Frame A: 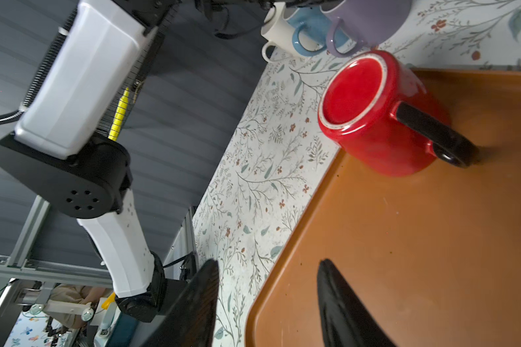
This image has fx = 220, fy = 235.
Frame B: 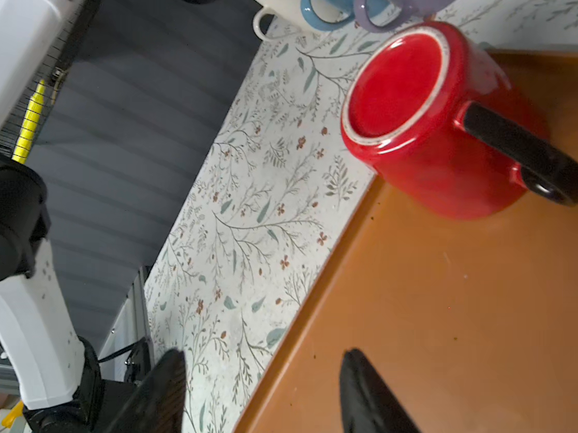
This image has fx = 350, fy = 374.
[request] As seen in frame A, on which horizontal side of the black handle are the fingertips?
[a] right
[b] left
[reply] [b]
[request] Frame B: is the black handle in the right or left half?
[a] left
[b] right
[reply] [b]
